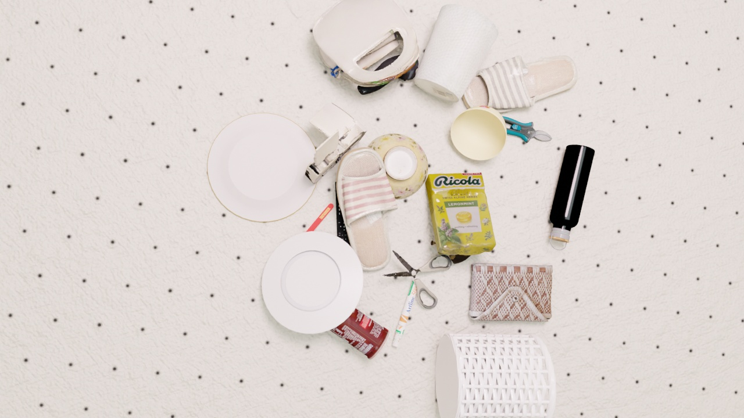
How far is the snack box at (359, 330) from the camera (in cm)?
109.6
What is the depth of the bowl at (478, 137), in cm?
113.9
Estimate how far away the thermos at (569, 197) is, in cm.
117.1
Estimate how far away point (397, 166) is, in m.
1.091
